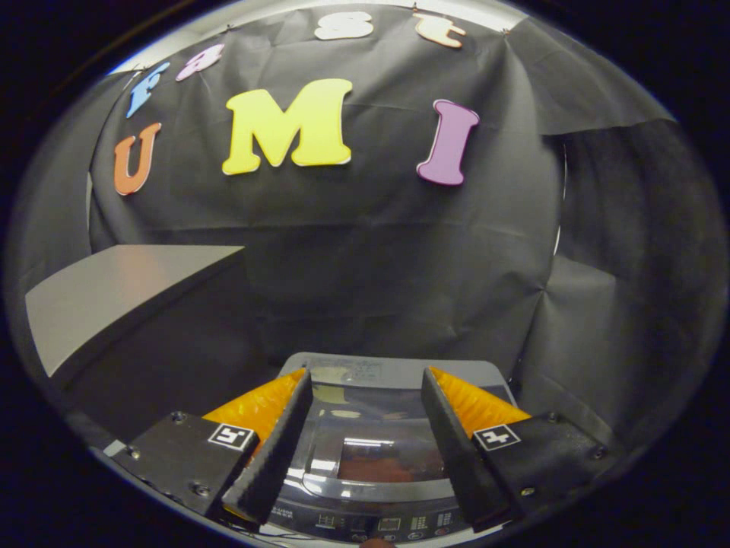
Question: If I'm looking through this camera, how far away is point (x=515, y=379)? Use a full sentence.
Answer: The camera depth at point (x=515, y=379) is 52.8 centimetres.

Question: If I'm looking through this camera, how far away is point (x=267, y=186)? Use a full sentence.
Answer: The camera depth at point (x=267, y=186) is 46.5 centimetres.

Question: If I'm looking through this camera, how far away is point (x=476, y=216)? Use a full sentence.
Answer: The camera depth at point (x=476, y=216) is 48.0 centimetres.

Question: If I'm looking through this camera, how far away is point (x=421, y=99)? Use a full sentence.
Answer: The camera depth at point (x=421, y=99) is 37.6 centimetres.

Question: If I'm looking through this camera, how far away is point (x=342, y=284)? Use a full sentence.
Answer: The camera depth at point (x=342, y=284) is 56.1 centimetres.

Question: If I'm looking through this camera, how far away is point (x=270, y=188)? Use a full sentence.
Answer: The camera depth at point (x=270, y=188) is 46.7 centimetres.

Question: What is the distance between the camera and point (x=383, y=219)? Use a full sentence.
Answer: Relative to the camera, point (x=383, y=219) sits at a depth of 49.8 centimetres.

